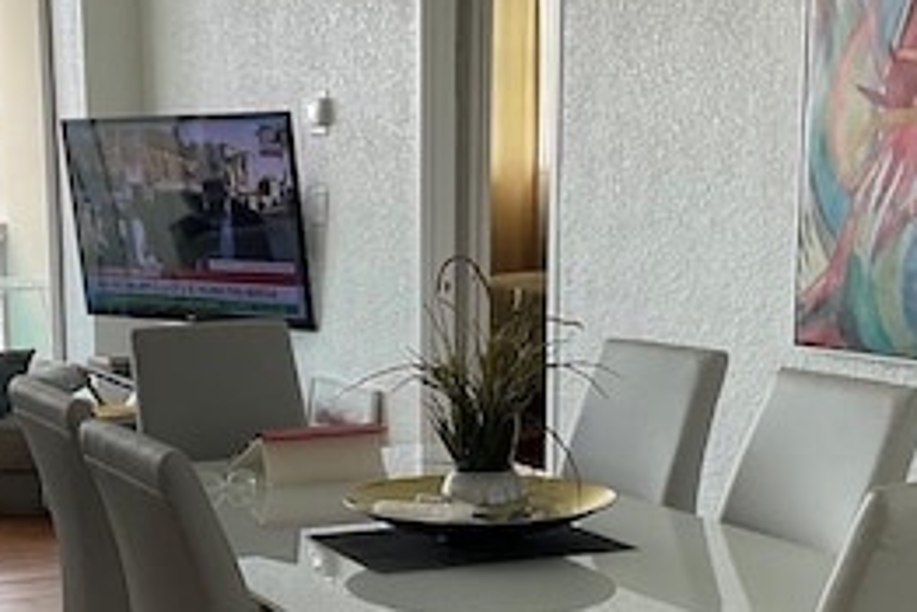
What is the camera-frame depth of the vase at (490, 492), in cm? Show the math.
Edges: (442, 490), (526, 487)
Actual span across the view ≈ 13.8 cm
Span in pixels = √((526 - 442)² + (490 - 487)²) = 84 px
Focal length ≈ 1870 px
Depth = focal length × actual span / span in pixels = 1870 × 13.8 / 84 = 307.2 cm
